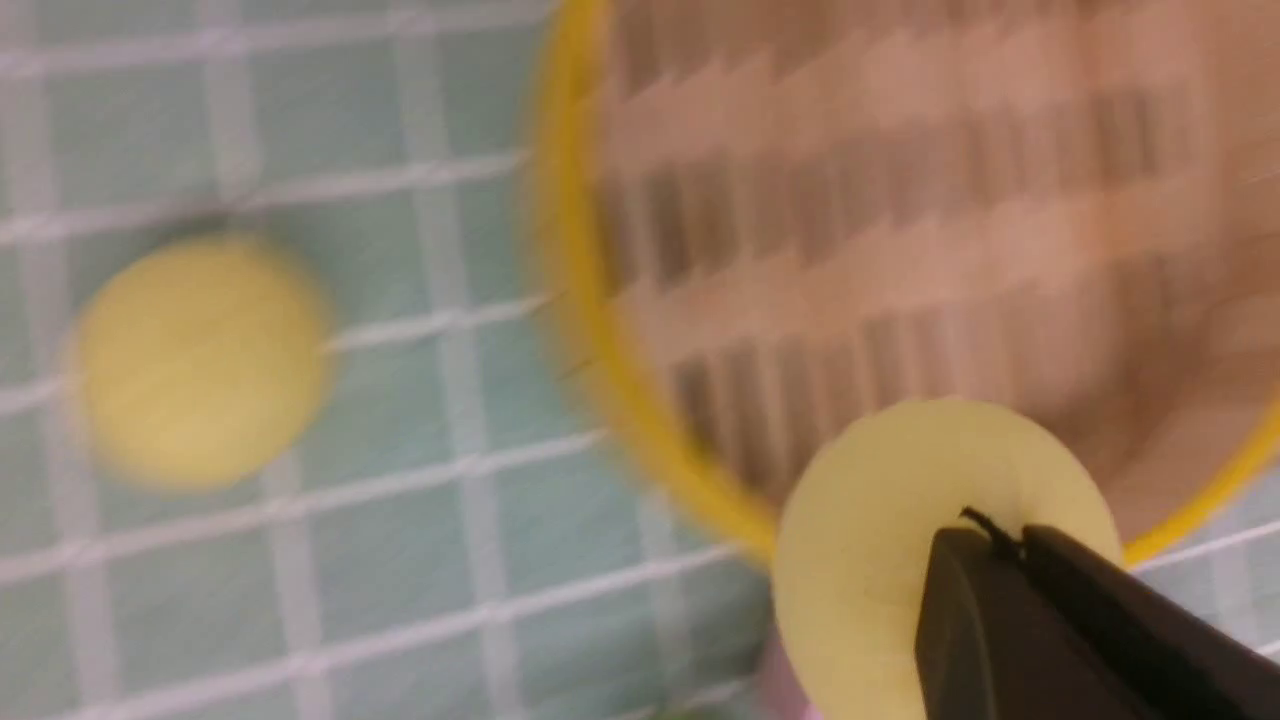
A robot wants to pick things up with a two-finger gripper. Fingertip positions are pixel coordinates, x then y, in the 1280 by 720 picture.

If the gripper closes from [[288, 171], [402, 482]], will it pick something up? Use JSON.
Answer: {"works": false, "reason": "slips"}

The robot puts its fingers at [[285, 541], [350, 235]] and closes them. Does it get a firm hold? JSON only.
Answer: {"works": false, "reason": "slips"}

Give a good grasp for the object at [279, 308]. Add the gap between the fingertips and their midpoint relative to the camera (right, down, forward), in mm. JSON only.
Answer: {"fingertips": [[176, 521], [262, 211]], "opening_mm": 79, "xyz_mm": [-105, -2, 225]}

